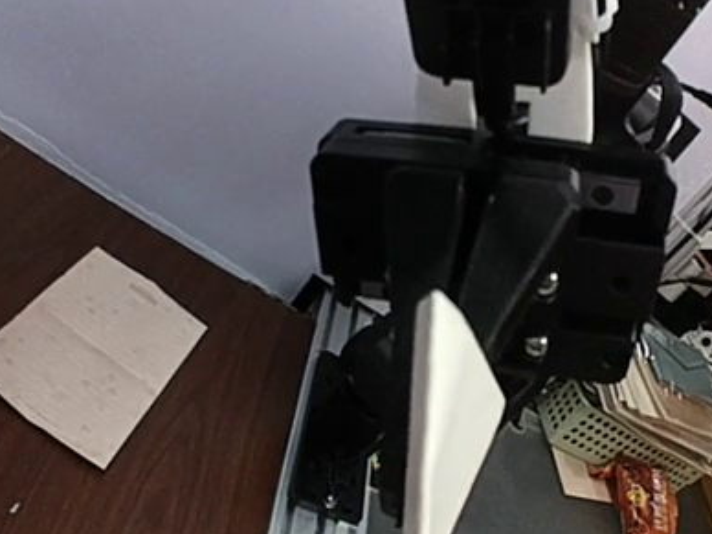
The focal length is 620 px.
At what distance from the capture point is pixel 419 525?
0.286ft

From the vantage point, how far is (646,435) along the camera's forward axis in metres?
0.703

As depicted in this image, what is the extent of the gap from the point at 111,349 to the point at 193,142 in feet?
0.879

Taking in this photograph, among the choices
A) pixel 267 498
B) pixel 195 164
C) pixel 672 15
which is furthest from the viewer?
pixel 195 164

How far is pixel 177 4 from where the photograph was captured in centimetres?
59.3

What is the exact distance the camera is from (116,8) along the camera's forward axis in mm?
599

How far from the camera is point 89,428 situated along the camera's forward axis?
1.444 feet

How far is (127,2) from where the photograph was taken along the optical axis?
59.5cm

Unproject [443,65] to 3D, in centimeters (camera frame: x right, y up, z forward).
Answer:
(1.9, 4.6, 13.3)

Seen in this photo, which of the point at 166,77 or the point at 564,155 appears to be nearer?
the point at 564,155

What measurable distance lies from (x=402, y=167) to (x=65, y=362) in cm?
41.9

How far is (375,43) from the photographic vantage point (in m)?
0.597

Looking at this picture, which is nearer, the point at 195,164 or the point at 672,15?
the point at 672,15

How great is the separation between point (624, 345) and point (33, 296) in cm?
49.3

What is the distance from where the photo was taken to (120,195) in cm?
71.2

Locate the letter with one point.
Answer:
(452, 408)

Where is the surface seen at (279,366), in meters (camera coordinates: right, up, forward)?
(-0.078, -0.100, 0.621)

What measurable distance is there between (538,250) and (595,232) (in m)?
0.038
